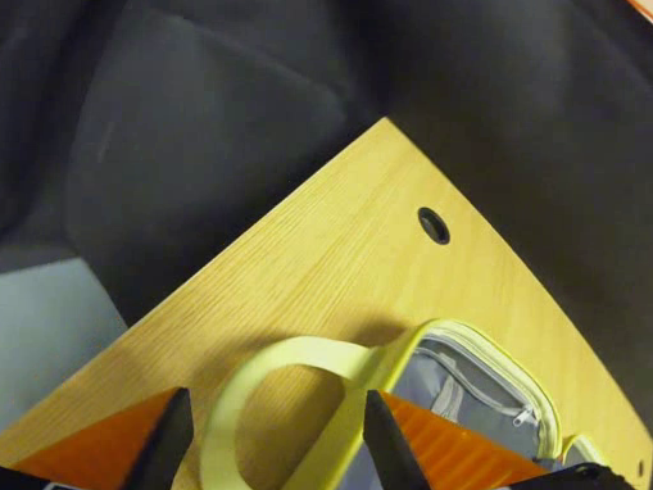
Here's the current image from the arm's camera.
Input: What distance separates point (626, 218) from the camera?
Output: roughly 47.9 cm
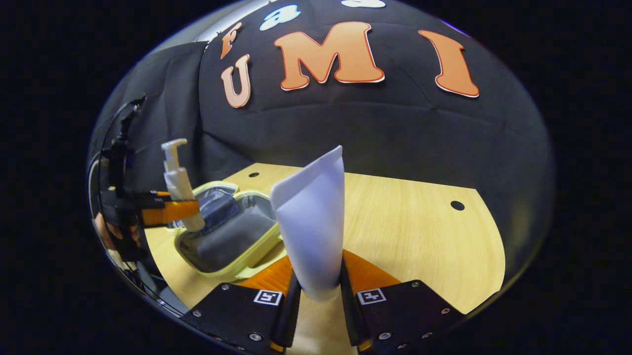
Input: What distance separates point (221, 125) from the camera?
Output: roughly 73.5 cm
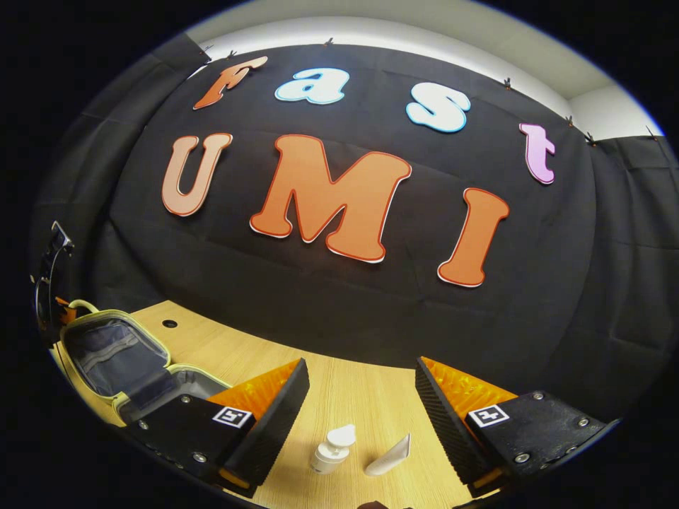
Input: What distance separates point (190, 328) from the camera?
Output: roughly 57.0 cm
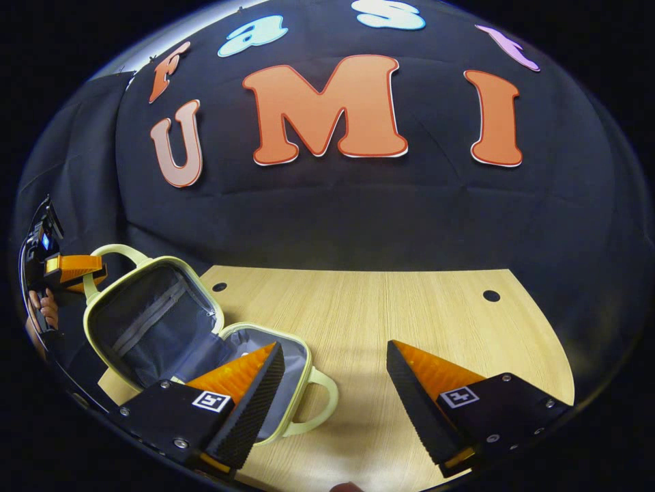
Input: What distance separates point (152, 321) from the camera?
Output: roughly 28.6 cm
